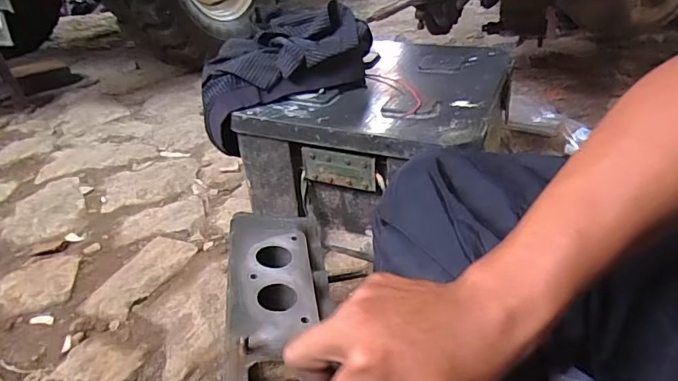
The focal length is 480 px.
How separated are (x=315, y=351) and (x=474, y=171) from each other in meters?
0.262

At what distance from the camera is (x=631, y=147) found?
0.297m

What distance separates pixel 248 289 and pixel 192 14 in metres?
1.299

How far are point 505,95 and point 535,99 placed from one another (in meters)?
0.455

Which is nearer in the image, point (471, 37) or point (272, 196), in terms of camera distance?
point (272, 196)

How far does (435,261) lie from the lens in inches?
17.70

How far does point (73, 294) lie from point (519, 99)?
3.455 feet

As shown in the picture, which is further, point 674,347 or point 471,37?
point 471,37

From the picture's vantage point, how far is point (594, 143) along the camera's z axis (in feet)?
1.051

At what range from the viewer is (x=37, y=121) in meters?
1.357

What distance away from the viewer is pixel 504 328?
278 mm

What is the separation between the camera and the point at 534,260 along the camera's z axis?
11.49 inches

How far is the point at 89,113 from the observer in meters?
1.371

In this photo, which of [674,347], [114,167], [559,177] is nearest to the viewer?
[559,177]

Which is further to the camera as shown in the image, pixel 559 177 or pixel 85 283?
pixel 85 283

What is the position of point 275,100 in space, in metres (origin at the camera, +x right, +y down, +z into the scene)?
(-0.094, -0.135, 0.715)

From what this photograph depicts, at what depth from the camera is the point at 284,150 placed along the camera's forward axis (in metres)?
0.693

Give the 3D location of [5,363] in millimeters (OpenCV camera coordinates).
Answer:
(-432, 225, 630)

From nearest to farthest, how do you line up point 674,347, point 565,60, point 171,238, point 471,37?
point 674,347 < point 171,238 < point 565,60 < point 471,37

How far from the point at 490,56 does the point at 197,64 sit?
1.137m

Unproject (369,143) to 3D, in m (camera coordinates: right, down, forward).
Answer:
(0.040, -0.062, 0.623)

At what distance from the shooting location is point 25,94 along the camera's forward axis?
4.750 ft

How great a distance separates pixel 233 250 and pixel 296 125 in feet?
0.799
